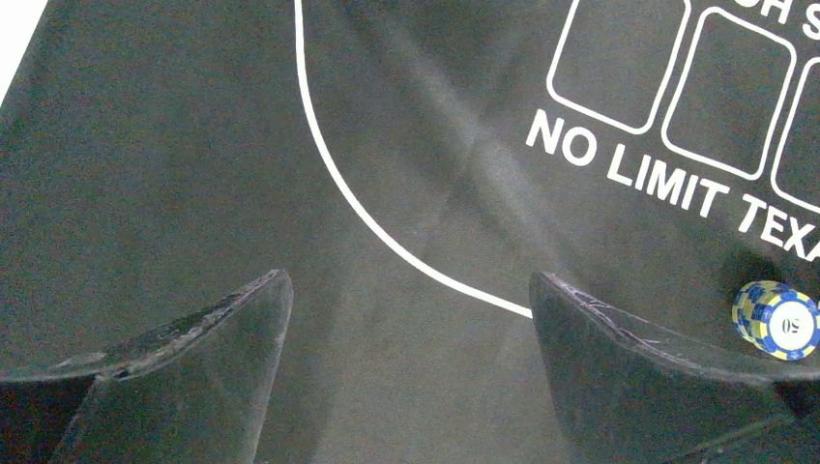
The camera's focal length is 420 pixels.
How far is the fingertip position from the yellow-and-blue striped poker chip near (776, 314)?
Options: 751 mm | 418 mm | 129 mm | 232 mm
232 mm

